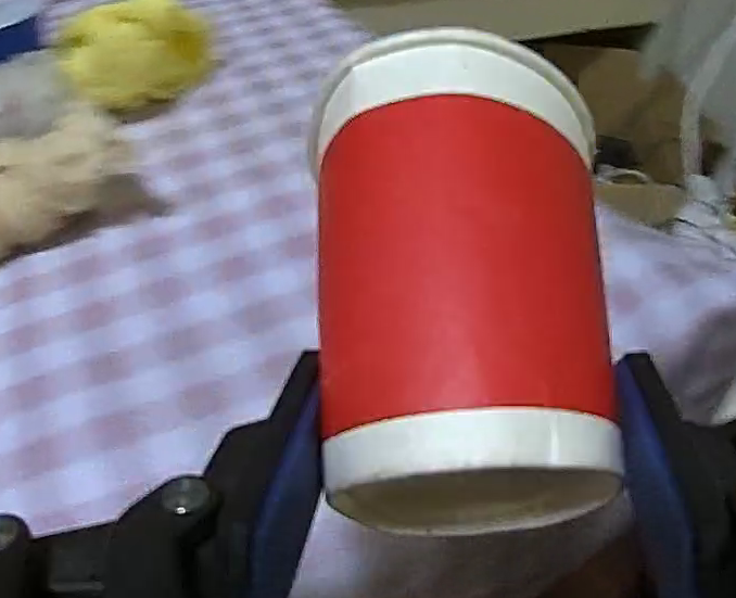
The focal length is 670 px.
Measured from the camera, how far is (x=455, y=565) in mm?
219

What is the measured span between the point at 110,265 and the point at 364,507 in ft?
0.600

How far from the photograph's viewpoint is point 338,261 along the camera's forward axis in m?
0.122

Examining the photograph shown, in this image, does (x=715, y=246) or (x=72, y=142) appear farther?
(x=715, y=246)

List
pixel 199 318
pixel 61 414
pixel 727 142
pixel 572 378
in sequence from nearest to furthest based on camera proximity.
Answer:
pixel 572 378
pixel 61 414
pixel 199 318
pixel 727 142

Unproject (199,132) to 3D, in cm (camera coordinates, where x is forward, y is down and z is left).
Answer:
(33.2, -8.3, 9.0)

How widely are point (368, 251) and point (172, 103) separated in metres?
0.283

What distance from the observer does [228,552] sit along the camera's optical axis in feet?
0.259

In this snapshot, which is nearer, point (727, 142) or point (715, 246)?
point (715, 246)

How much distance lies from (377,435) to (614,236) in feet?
0.620

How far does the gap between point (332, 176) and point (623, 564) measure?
592 mm

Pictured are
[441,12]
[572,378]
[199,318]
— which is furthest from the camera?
[441,12]

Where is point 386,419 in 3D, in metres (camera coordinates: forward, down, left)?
(0.102, 0.019, -0.003)

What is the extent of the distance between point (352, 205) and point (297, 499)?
54 millimetres

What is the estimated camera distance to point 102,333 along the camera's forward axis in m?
0.229

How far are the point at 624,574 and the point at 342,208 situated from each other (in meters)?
0.589

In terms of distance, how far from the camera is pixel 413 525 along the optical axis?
123mm

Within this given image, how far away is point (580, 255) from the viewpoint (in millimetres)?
114

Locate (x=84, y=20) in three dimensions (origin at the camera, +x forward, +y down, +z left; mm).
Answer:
(305, -138, 154)

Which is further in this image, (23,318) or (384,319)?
(23,318)

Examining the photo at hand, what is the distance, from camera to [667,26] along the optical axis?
98.7 centimetres

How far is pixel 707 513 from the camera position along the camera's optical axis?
7.4 centimetres

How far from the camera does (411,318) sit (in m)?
0.107
